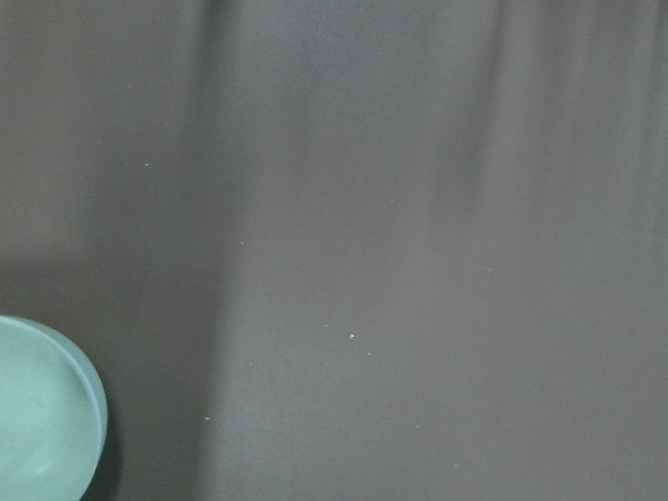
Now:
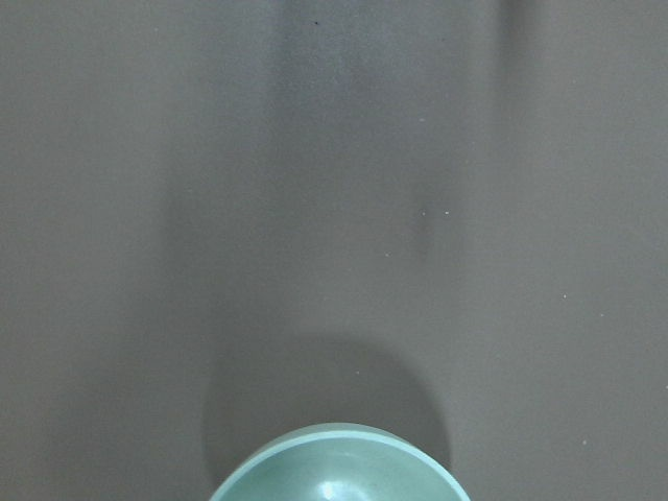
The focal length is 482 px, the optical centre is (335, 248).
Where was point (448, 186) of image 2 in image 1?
[148, 141]
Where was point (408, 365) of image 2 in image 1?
[103, 285]
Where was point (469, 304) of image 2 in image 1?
[159, 240]
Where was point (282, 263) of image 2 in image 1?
[2, 191]
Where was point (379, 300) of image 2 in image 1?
[82, 229]
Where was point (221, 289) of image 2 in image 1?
out of view
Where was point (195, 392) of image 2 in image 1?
out of view
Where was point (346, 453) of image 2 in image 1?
[39, 350]
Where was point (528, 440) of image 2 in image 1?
[201, 357]
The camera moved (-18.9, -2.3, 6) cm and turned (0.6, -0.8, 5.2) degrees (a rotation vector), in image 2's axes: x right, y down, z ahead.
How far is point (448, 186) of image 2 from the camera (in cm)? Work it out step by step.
In image 1: (148, 141)
Lens distortion: small
With the camera's turn undone = (148, 141) rotated by (-0.6, 0.8, -5.2) degrees = (147, 164)
Shift in x = 147 - 448 = -301 px
Pixels from centre = 147 - 335 = -188 px
Depth = (focal length × move right - pixels from centre × move ahead) / shift = (482 × (-18.9) - (-188) × 6) / (-301) = (-9109.8 - (-1128)) / (-301) = -7981.8 / (-301) = 26.5 cm
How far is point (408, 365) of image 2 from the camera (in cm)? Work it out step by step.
In image 1: (103, 285)
Lens distortion: small
With the camera's turn undone = (103, 285) rotated by (-0.6, 0.8, -5.2) degrees = (115, 310)
Shift in x = 115 - 408 = -293 px
Pixels from centre = 115 - 335 = -220 px
Depth = (focal length × move right - pixels from centre × move ahead) / shift = (482 × (-18.9) - (-220) × 6) / (-293) = (-9109.8 - (-1320)) / (-293) = -7789.8 / (-293) = 26.6 cm
